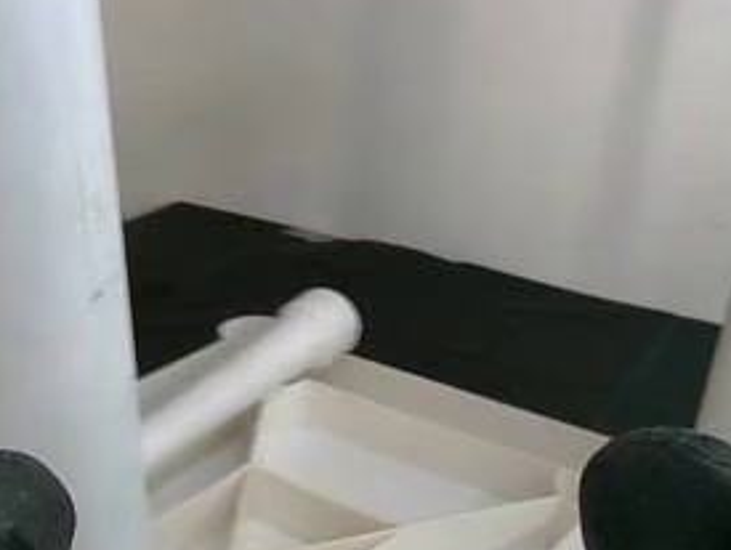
Input: Camera-to-spot at 583,267 range? (Unit: centimetres)
Output: 87.7 centimetres.
Input: Report the point-to-point distance between the spot at 190,365 and the spot at 219,375. (Unit: centimetres)
Output: 3.0 centimetres.
Input: please estimate depth for the spot at 219,375
(Unit: centimetres)
Output: 60.2 centimetres.
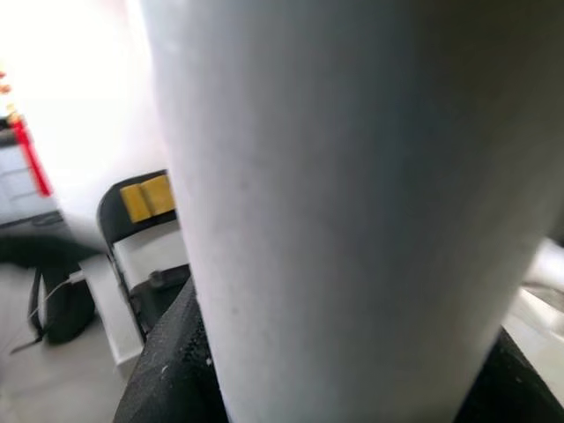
Input: Camera-to-spot at 173,335 range? (Unit: centimetres)
Output: 7.0 centimetres.
Input: Report the point-to-point distance between the spot at 161,340 and the big white cylinder at 352,202. (Unit: centimetres)
Output: 4.7 centimetres.
Input: please estimate depth for the spot at 314,369
(Unit: centimetres)
Output: 6.1 centimetres.
